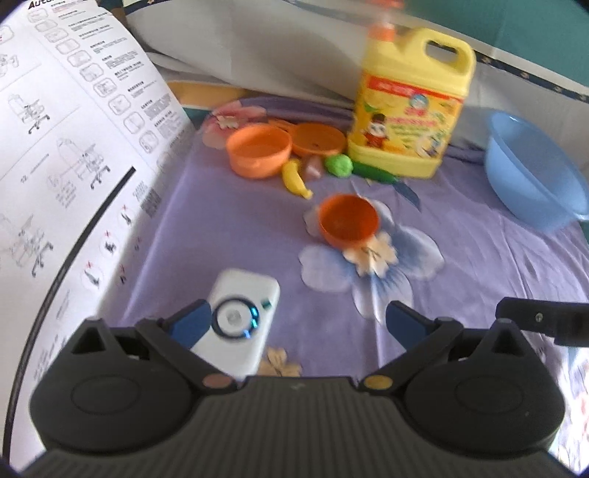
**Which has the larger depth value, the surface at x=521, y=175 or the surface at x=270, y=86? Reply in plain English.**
The surface at x=270, y=86, it's more distant.

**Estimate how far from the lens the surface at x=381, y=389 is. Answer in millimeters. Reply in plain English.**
Depth: 56mm.

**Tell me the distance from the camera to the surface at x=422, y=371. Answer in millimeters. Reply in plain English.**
About 60mm from the camera.

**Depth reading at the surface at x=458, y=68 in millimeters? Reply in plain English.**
Maybe 260mm.

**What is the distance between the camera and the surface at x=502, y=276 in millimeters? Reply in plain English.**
Close to 280mm.

